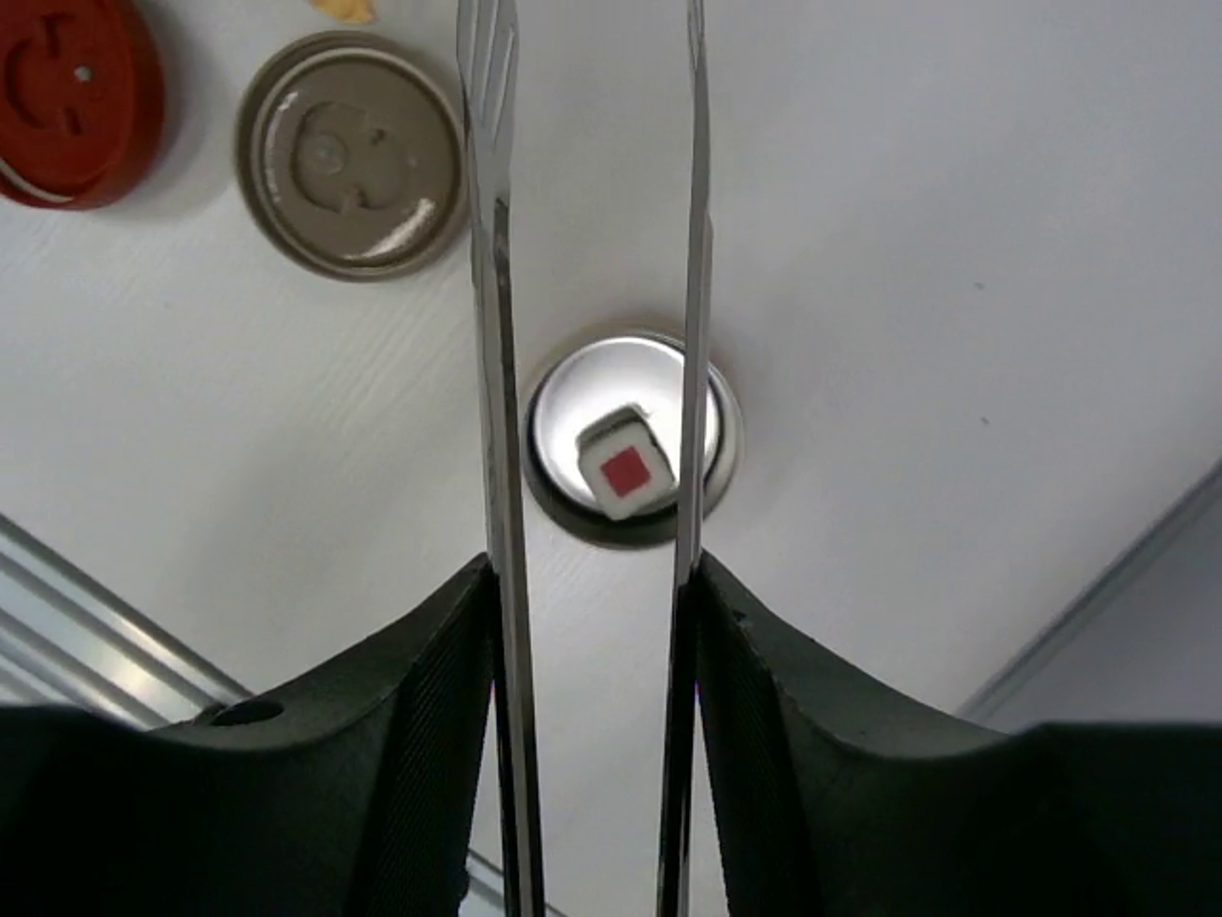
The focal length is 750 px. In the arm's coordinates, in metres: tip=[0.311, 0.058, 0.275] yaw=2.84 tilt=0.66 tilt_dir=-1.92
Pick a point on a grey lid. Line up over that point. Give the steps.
Grey lid: at (350, 153)
Where the gripper would land: (581, 400)
Error right in the image ≈ -0.116 m
Error up in the image ≈ 0.123 m
Image right, in the arm's axes = (cos(yaw), sin(yaw)) = (cos(2.84), sin(2.84)) = (-0.955, 0.297)
Image up, in the arm's axes = (-sin(yaw), cos(yaw)) = (-0.297, -0.955)
Move = error right * image right + error up * image up = -0.116 * (-0.955, 0.297) + 0.123 * (-0.297, -0.955) = (0.074, -0.152) m
New position = tip + move = (0.311, 0.058) + (0.074, -0.152) = (0.385, -0.094) m
Length of the move = sqrt(0.074^2 + (-0.152)^2) = 0.169 m
Already lined up (within 0.02 m)? 0.169 >= 0.02, so no
